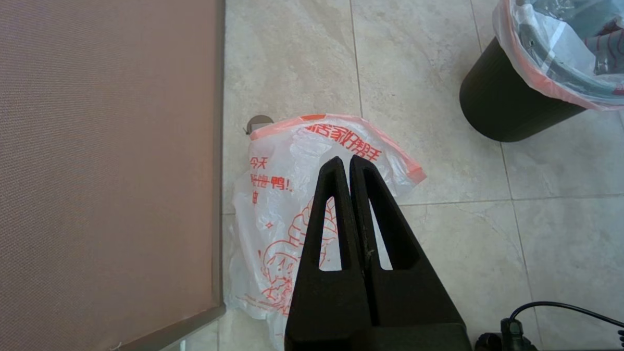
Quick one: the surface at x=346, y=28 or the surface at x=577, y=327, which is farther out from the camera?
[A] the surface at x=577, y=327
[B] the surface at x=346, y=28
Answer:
[B] the surface at x=346, y=28
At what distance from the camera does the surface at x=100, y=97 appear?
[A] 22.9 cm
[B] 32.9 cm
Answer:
[B] 32.9 cm
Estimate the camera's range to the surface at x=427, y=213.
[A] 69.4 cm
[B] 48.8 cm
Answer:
[A] 69.4 cm
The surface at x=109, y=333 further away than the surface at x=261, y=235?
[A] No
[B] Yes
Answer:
[A] No
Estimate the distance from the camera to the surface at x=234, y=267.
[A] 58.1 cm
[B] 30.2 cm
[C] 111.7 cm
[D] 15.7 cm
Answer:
[A] 58.1 cm
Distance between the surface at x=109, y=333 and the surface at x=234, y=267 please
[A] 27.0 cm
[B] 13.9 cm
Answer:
[A] 27.0 cm
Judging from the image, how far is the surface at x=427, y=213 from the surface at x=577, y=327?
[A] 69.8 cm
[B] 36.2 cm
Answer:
[B] 36.2 cm
